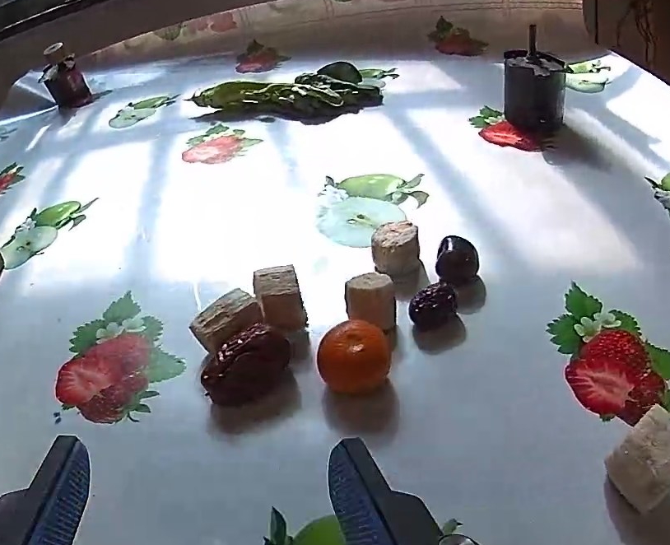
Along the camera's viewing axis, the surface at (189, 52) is 67.4 cm out.
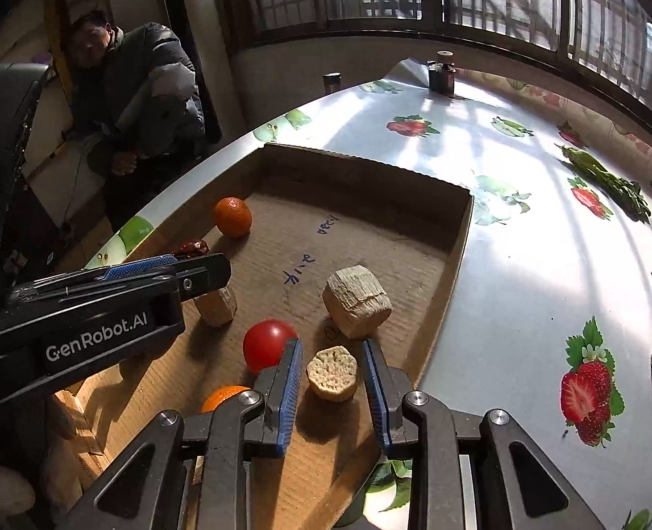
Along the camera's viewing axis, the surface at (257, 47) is 129.6 cm out.
